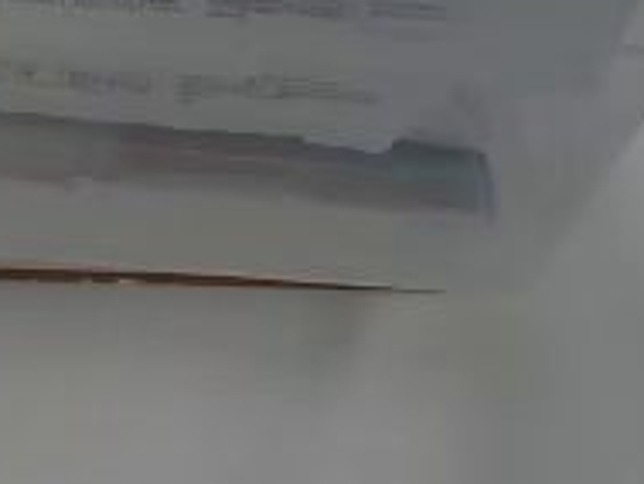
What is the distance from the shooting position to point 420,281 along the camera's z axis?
31.2 centimetres

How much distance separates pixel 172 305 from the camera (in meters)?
0.323

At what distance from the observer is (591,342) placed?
0.343 metres

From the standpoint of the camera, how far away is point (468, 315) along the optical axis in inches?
13.38

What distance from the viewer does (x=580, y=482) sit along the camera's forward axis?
1.018 feet

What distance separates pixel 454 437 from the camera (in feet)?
1.024

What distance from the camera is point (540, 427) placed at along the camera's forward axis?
1.047 ft
